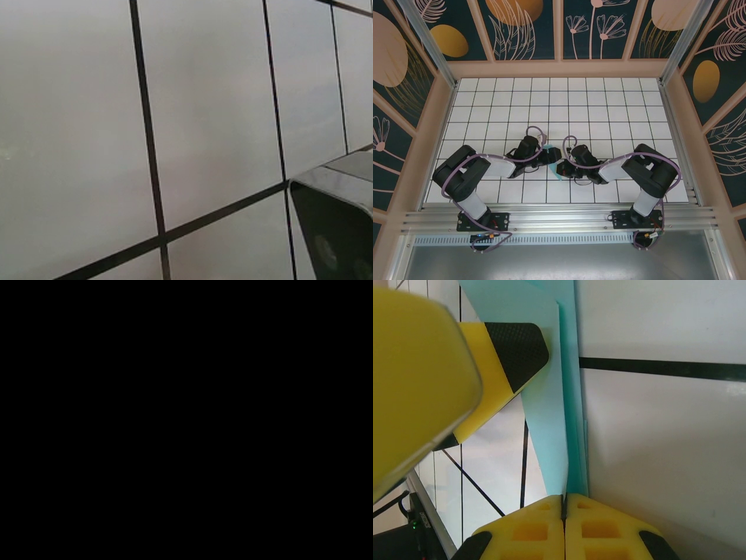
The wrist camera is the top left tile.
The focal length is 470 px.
Operator: In terms of distance from the camera, by what margin does the spot at pixel (268, 192) exceed the spot at pixel (26, 171)? Use a full sentence.
Robot: The difference in camera distance, the spot at pixel (268, 192) minus the spot at pixel (26, 171), is 11.0 cm.
Operator: Find the depth of the spot at pixel (92, 117). Use a full sentence.
Robot: Measured from the camera, the spot at pixel (92, 117) is 13.3 cm away.
Operator: What distance is the spot at pixel (115, 90) from the camera at? Use a full sentence.
Robot: The estimated depth of the spot at pixel (115, 90) from the camera is 14.2 cm.
Operator: Tell me the distance from the camera to the spot at pixel (83, 250). Use a full sentence.
Robot: The spot at pixel (83, 250) sits 12.7 cm from the camera.
Operator: Tell me the distance from the viewpoint to the spot at pixel (60, 128). Use a full sentence.
Robot: In this image, the depth of the spot at pixel (60, 128) is roughly 12.3 cm.
Operator: Report the point-to-point distance between the spot at pixel (334, 272) and the spot at pixel (60, 128). Use a full sentence.
Robot: From the spot at pixel (334, 272) to the spot at pixel (60, 128) it is 8.6 cm.
Operator: So how far away from us is the spot at pixel (334, 272) in this picture? Use a full sentence.
Robot: In this image, the depth of the spot at pixel (334, 272) is roughly 13.7 cm.
Operator: Measure the spot at pixel (268, 192) to the spot at pixel (92, 117), straight line. Use a full sentence.
Robot: The vector from the spot at pixel (268, 192) to the spot at pixel (92, 117) has a length of 11.4 cm.
